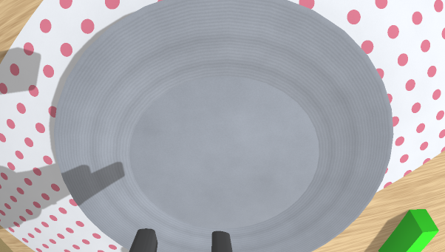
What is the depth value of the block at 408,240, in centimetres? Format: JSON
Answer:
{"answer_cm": 23.1}
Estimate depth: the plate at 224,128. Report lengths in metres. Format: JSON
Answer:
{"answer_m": 0.182}
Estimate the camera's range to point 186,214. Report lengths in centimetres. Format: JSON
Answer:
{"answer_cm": 22.4}
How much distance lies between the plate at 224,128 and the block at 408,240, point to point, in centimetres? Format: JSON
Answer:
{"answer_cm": 23.4}
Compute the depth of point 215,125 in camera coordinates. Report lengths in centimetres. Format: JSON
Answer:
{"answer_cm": 18.0}
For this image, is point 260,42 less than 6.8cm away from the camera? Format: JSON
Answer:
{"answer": false}
